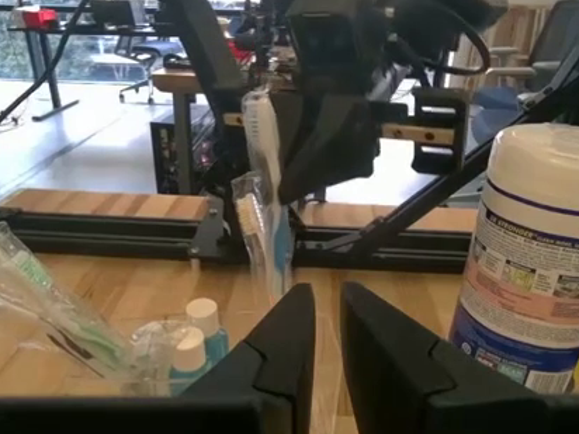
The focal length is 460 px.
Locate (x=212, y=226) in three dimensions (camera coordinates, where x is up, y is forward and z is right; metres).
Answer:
(-0.013, 0.593, -0.100)

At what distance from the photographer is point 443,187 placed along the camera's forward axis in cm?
49.9

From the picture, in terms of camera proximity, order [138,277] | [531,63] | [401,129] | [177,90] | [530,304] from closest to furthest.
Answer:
[401,129] < [530,304] < [138,277] < [177,90] < [531,63]

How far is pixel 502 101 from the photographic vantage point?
8.366 feet

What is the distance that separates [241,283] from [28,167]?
3.022 metres

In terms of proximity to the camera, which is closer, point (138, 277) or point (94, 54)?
point (138, 277)

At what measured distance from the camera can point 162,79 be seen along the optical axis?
172.9cm

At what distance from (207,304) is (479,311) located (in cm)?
21.4

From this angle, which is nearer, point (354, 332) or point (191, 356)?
point (354, 332)

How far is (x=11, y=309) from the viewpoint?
25.4cm

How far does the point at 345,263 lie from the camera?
0.554m

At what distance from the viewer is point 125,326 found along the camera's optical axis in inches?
17.82

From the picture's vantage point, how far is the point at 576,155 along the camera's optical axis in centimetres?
29.5

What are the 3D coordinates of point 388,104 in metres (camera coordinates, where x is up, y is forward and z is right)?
(0.072, 0.293, 0.064)

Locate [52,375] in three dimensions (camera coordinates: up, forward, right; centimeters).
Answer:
(-13.8, 39.2, -20.6)

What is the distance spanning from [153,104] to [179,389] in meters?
4.372

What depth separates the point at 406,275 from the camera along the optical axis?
1.782ft

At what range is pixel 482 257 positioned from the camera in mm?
349

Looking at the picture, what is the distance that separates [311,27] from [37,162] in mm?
3302

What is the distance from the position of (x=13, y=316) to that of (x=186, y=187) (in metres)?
1.755

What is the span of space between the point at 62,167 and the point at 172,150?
1123 mm

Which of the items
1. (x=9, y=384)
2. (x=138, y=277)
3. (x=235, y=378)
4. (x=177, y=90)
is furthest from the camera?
(x=177, y=90)

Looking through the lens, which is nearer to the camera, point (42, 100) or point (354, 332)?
point (354, 332)
